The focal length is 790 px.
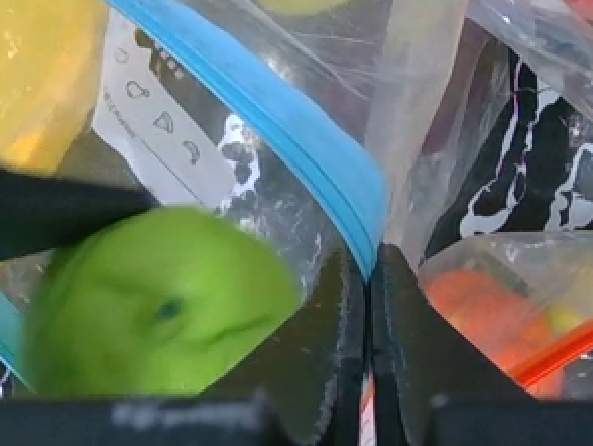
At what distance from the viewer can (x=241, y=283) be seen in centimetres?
17.5

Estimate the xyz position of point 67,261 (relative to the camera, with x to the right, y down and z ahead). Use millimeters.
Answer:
(-49, 8, 179)

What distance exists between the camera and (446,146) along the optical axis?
1.234 feet

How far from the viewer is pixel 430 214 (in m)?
0.381

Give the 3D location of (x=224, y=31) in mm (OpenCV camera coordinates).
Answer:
(-11, -30, 125)

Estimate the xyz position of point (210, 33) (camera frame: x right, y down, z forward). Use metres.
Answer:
(-0.013, -0.030, 0.125)

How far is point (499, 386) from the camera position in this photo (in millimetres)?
83

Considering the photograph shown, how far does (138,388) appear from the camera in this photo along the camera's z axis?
6.50 inches

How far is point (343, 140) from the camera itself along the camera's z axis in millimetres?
123

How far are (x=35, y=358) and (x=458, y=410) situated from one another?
0.517 ft

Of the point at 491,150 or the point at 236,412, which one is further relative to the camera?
the point at 491,150

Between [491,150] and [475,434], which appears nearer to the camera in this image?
[475,434]

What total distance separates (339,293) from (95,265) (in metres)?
0.074

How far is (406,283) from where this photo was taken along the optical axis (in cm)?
12.1

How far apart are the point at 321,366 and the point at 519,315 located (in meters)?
0.197

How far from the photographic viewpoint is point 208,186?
0.200m

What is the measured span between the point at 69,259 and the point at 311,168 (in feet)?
0.261

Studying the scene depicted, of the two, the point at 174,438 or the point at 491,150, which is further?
the point at 491,150

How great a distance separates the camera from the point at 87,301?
171 millimetres

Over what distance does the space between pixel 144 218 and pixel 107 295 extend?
0.020 meters
